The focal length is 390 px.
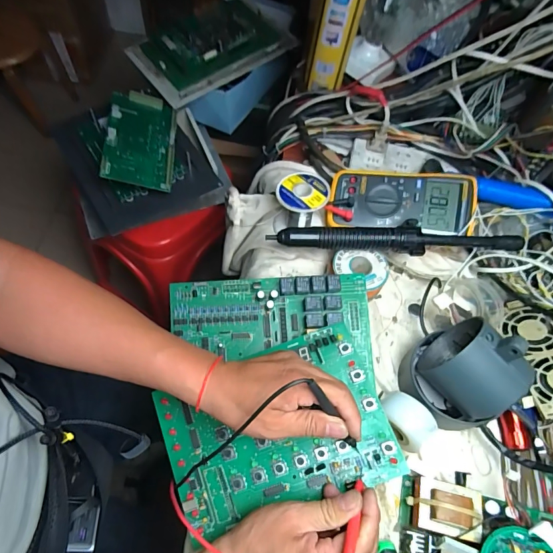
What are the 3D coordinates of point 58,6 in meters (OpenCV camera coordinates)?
(-0.723, -0.856, 1.364)

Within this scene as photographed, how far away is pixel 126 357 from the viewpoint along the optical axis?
0.33 meters

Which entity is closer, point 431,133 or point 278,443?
point 278,443

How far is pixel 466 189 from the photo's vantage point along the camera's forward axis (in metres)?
0.53

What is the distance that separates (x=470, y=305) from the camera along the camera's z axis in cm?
50.7

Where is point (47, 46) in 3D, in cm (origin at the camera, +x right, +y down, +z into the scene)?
(-82.5, -79.1, 146.0)

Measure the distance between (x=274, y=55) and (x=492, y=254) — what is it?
0.61 m

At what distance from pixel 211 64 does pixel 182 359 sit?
693 millimetres

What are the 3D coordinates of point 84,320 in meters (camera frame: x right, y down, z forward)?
(-0.172, 0.042, 0.326)

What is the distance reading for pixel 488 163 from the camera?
0.59m

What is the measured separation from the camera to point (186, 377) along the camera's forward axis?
32.4 cm

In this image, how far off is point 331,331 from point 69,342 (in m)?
0.25

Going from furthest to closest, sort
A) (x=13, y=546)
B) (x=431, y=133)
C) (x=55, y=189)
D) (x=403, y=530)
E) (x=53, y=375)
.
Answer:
(x=55, y=189) > (x=431, y=133) > (x=53, y=375) > (x=403, y=530) > (x=13, y=546)

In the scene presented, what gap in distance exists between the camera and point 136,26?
168.4 centimetres

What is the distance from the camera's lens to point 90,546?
33.8 centimetres

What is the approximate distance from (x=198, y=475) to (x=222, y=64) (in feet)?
2.56

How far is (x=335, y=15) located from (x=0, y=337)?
599mm

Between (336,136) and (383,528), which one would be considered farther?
(336,136)

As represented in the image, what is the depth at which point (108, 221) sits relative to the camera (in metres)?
0.71

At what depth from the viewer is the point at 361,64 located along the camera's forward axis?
71.9 centimetres

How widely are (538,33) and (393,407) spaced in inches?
20.95

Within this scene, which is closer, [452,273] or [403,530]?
[403,530]

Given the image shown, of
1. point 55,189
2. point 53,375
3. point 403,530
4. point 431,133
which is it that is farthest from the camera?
point 55,189
